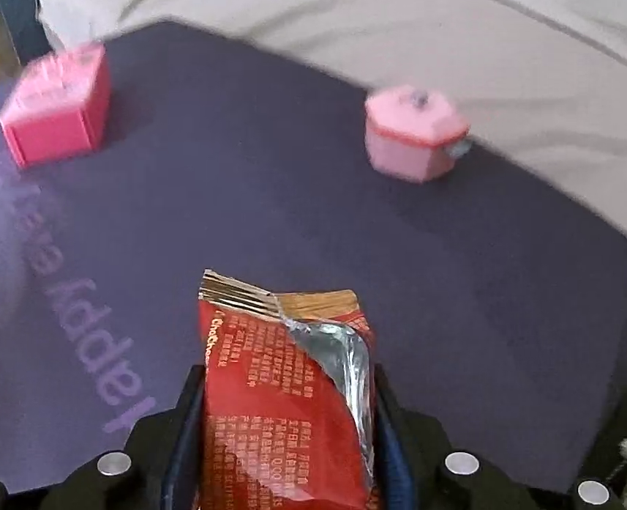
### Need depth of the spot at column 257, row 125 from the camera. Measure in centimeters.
It's roughly 32.1 cm from the lens.

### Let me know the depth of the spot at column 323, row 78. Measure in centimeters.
Approximately 37.7 cm.

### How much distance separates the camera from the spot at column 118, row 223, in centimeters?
24.9 cm or so.

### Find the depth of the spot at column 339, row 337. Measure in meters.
It's about 0.112 m away.

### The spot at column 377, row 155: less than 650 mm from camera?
Yes

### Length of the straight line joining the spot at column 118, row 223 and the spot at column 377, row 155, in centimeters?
My estimate is 16.6 cm.

